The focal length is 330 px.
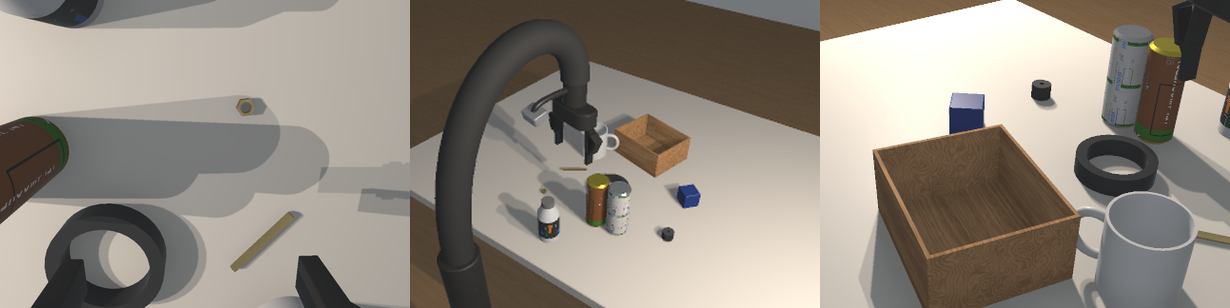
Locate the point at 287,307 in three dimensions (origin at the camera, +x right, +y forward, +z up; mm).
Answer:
(76, 305, -142)

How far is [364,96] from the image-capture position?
0.267 metres

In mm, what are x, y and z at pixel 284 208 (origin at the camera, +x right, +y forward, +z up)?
(71, 293, -49)

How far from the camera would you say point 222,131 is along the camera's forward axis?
0.888ft

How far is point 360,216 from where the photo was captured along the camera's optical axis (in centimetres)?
29.8

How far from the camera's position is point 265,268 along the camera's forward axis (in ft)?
1.015

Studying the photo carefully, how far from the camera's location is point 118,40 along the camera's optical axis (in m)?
0.248

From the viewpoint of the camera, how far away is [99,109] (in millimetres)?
262

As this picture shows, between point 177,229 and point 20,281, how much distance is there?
15.8 cm

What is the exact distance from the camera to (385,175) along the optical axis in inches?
11.31

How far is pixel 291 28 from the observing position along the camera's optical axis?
250 mm

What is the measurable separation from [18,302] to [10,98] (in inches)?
7.68

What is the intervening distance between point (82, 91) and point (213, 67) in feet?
0.344

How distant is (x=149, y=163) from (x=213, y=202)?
66 mm

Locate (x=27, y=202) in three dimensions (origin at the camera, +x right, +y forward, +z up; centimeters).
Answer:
(-15.4, 28.2, -4.3)

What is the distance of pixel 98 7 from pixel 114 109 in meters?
0.075

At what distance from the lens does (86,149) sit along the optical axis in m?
0.270
